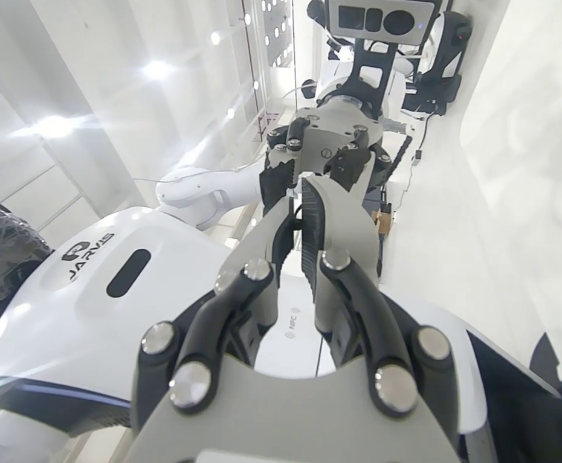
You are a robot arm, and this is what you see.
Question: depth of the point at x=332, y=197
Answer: Approximately 4.2 inches.

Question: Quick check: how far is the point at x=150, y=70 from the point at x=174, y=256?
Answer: Straight line: 206.0 inches.

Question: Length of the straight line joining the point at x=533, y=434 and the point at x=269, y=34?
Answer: Estimated: 318.3 inches.

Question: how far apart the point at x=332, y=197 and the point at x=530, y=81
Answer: That's roughly 15.3 inches.

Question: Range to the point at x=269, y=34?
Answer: It's 250.7 inches away.

